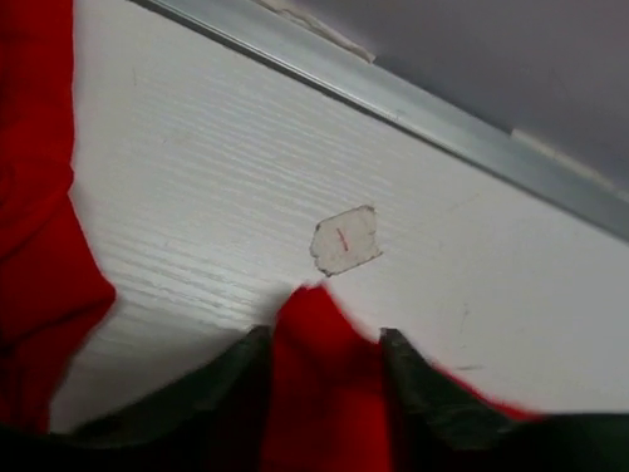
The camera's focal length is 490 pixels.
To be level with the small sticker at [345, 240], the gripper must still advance 1.9 in.
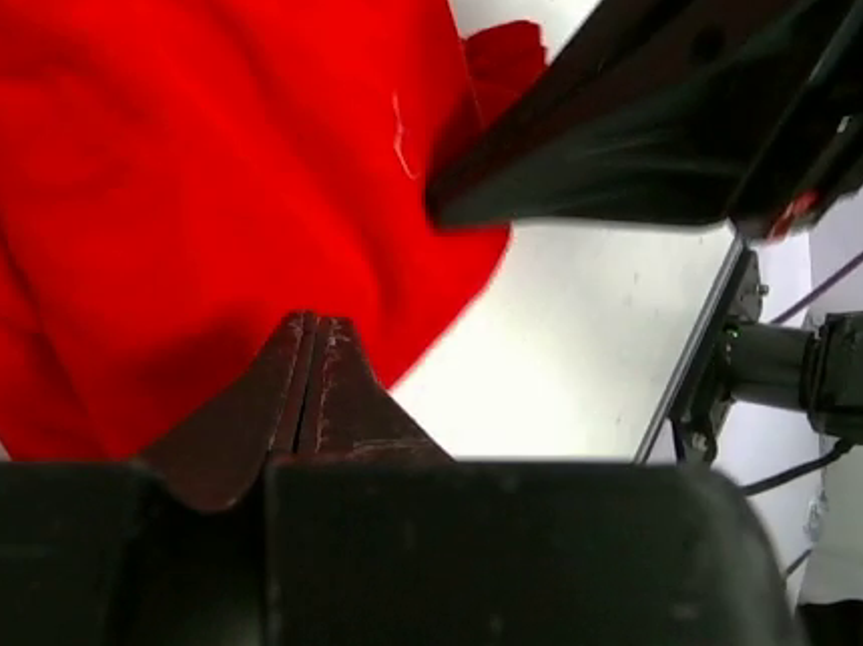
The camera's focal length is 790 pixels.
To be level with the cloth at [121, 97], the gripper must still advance 1.4 in.
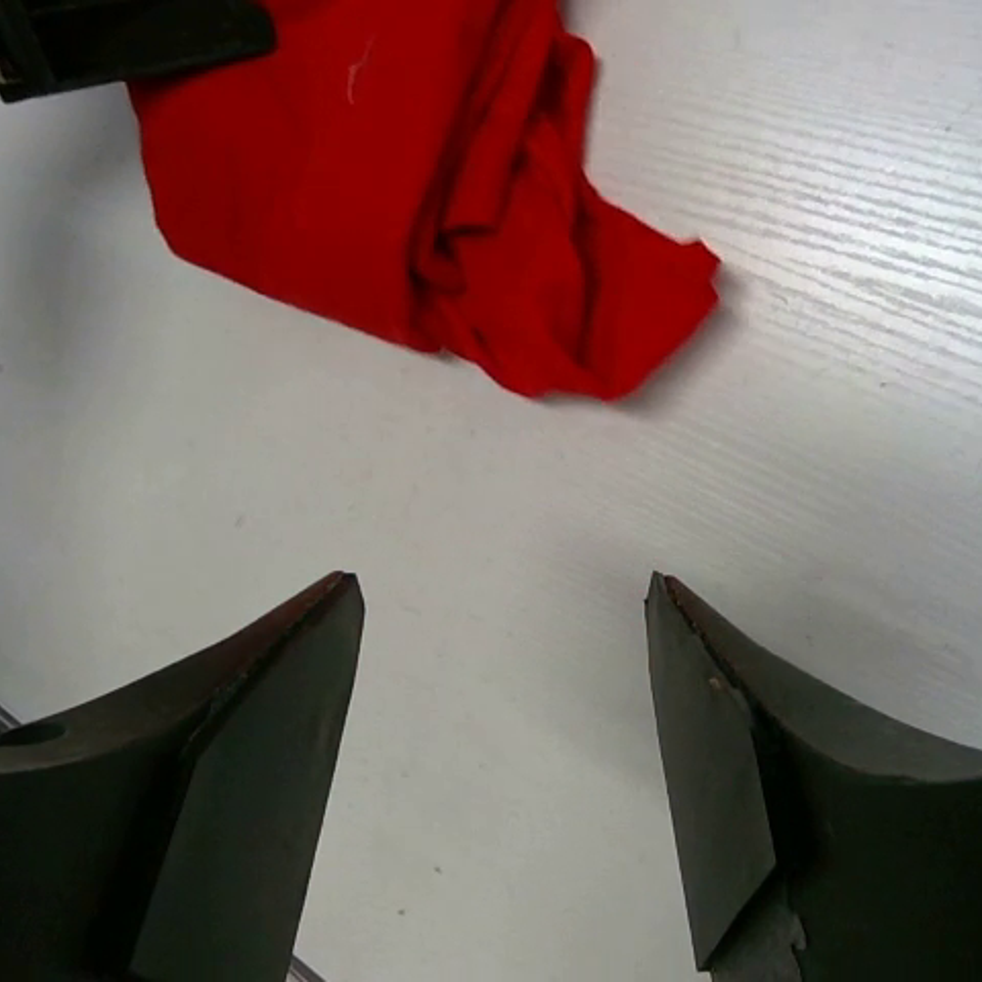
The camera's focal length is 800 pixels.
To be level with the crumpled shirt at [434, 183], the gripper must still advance 6.7 in.
